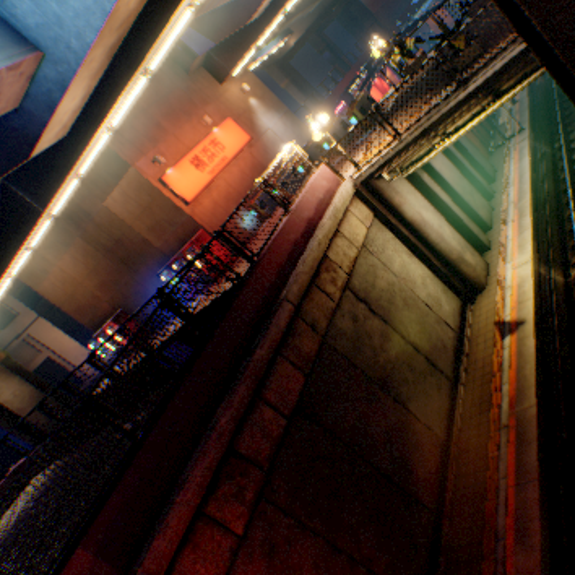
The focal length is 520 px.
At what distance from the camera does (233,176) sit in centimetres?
2594

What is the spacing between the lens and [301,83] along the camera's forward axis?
60357 millimetres

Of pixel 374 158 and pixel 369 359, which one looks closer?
pixel 369 359

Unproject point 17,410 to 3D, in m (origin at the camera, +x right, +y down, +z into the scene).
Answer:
(-13.22, 5.95, 29.17)

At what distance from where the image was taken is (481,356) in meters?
15.5

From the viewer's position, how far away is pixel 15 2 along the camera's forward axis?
1177 centimetres

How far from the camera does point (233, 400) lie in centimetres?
1053

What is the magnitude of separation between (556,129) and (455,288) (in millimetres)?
12749

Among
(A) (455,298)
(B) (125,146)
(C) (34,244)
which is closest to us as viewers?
(A) (455,298)

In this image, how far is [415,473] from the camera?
12.8 metres

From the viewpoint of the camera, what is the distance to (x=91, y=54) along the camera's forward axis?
476 inches

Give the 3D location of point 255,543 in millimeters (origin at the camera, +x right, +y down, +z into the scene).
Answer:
(-471, 4471, 9795)

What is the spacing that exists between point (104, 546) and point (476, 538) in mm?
7641

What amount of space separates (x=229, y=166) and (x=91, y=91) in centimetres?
1215

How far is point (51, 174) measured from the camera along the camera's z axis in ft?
55.9

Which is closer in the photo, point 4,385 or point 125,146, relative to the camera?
point 125,146

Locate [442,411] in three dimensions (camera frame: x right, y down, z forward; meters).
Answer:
(4.42, 3.47, 14.47)

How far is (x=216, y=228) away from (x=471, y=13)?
14.0 meters

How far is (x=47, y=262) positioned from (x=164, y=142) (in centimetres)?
966

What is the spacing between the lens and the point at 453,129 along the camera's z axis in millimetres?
16255

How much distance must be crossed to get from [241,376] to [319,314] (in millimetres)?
3027

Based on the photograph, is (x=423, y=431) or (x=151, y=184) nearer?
(x=423, y=431)

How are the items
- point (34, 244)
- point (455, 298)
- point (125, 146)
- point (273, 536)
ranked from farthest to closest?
point (125, 146) → point (34, 244) → point (455, 298) → point (273, 536)
